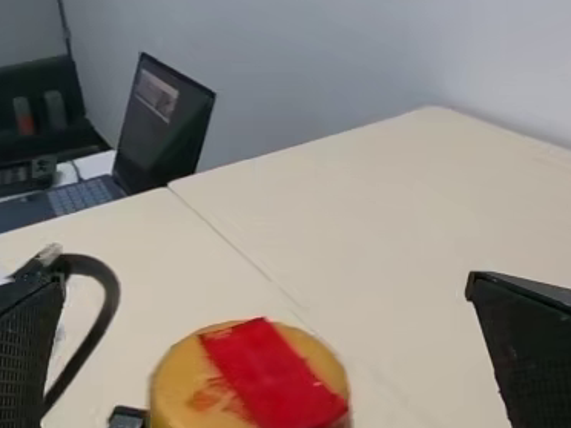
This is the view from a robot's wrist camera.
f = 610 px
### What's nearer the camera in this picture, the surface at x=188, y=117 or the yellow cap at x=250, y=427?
the yellow cap at x=250, y=427

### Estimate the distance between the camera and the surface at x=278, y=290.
roughly 0.487 m

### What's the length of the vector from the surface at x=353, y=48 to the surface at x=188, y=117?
roughly 0.277 m

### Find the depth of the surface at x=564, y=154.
roughly 0.688 m

